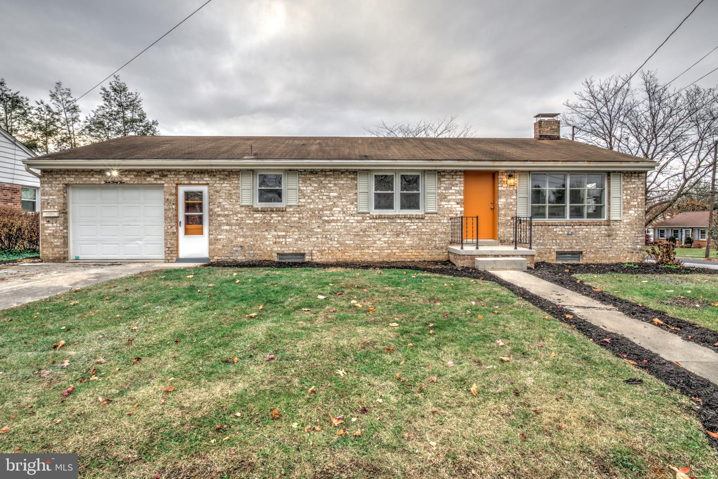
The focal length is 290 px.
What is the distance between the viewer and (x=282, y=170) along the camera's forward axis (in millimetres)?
8820

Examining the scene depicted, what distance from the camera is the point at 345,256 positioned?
350 inches

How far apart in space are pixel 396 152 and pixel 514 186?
380cm

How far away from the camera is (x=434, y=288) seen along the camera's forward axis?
17.5ft

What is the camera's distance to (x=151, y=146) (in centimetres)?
989

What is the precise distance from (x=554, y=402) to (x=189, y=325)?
377 centimetres

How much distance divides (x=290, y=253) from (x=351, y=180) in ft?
9.53

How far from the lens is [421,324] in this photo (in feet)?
12.0

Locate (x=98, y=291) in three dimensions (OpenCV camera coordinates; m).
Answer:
(-4.32, 0.87, 4.88)

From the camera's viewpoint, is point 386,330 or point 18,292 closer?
point 386,330

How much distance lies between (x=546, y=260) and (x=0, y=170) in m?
19.5

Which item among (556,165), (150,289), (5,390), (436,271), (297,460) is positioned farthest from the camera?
(556,165)

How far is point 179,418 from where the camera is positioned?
1974mm

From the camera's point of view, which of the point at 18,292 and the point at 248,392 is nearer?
the point at 248,392

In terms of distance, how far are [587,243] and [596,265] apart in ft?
2.94

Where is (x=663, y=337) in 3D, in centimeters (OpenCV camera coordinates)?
(351, 113, 339)

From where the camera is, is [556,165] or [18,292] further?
[556,165]

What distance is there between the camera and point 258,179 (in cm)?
888

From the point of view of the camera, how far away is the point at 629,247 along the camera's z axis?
30.3 feet

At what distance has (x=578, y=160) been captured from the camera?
29.6ft

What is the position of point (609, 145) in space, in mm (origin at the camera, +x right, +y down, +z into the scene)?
(16477, -6169, 19359)

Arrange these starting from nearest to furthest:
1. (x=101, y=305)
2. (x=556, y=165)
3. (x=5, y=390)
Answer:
(x=5, y=390) → (x=101, y=305) → (x=556, y=165)

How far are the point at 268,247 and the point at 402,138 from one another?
7.31 meters
